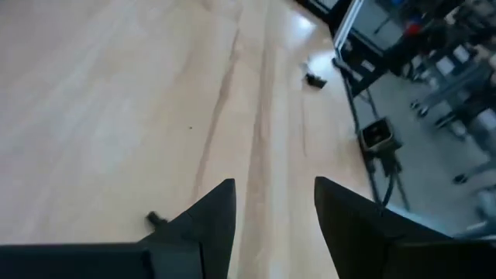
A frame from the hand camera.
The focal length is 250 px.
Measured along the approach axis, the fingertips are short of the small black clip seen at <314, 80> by 31.9 cm.
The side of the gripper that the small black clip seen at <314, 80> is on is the right.
